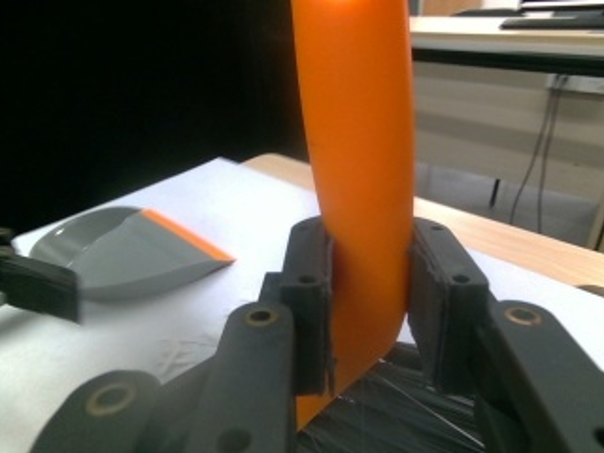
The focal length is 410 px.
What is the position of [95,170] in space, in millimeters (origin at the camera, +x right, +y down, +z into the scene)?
(-389, -105, 800)

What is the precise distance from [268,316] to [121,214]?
48.8 cm

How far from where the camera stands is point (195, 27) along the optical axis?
0.872 metres

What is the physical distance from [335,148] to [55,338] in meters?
0.355

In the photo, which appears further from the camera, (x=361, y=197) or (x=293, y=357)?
(x=361, y=197)

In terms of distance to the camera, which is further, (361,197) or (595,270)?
(595,270)

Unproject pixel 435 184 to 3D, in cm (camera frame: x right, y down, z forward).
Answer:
(67.8, -21.5, 204.4)

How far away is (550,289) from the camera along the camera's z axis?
13.50 inches

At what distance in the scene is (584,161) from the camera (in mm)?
1231

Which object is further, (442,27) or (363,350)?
(442,27)

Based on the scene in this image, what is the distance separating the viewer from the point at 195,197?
22.09 inches

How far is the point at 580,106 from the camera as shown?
117.2cm

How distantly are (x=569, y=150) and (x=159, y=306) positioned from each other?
134.3cm

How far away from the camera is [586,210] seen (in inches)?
54.98

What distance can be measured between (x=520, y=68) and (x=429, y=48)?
0.292 m

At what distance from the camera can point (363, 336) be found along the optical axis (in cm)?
9.8

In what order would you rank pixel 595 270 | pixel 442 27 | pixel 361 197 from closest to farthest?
pixel 361 197, pixel 595 270, pixel 442 27

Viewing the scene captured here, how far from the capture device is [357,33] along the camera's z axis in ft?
0.257

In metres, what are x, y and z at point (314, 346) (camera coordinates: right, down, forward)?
(0.002, 0.022, 0.075)

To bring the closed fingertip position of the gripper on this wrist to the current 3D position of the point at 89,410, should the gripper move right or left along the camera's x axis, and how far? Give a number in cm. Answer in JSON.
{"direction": "left", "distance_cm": 4.5}

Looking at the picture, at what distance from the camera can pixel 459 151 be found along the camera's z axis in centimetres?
150.0

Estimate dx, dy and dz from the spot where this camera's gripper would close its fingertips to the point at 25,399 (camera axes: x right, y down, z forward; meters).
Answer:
(-0.212, 0.116, 0.191)

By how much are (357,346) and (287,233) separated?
1.189 feet

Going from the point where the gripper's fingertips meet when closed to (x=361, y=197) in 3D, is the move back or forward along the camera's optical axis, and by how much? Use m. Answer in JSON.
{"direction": "back", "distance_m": 0.023}

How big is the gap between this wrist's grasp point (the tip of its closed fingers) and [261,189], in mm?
462

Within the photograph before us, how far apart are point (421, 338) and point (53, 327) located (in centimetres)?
37.0

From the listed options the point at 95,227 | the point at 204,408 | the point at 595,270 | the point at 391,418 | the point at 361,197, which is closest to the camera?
the point at 204,408
